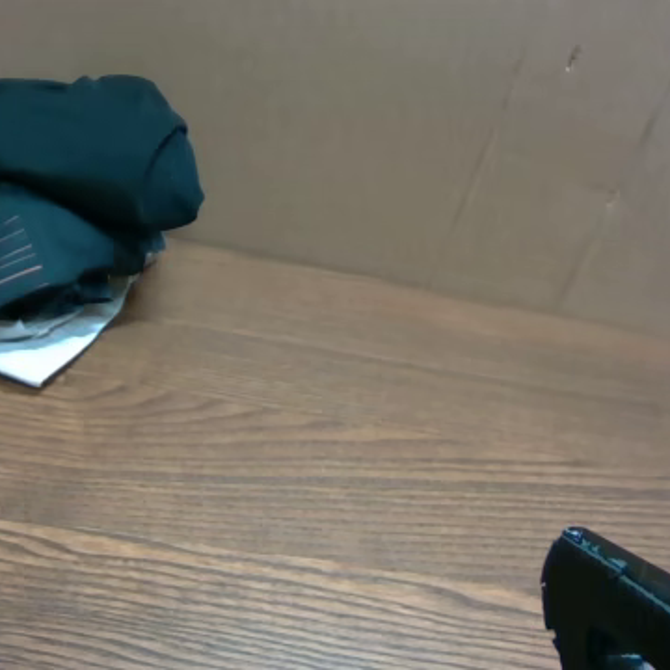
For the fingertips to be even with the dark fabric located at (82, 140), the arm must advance 0.322 m.
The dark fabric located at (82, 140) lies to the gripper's left.
